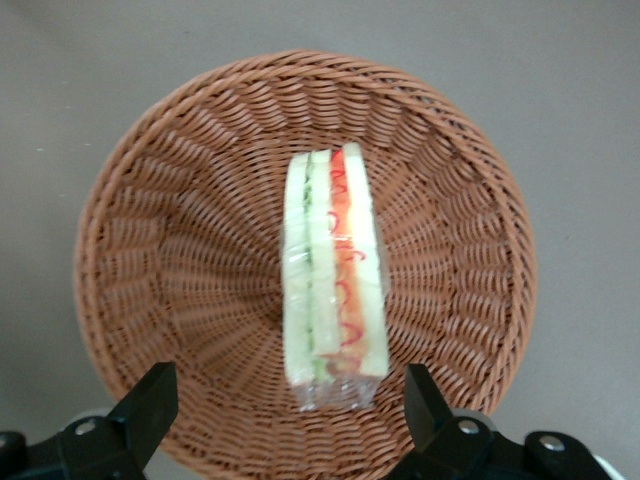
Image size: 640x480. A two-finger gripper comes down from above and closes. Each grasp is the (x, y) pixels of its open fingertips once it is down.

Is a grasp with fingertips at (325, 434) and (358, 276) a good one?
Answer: No

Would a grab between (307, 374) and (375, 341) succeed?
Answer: No

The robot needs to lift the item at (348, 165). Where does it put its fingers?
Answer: [[258, 293], [407, 285]]

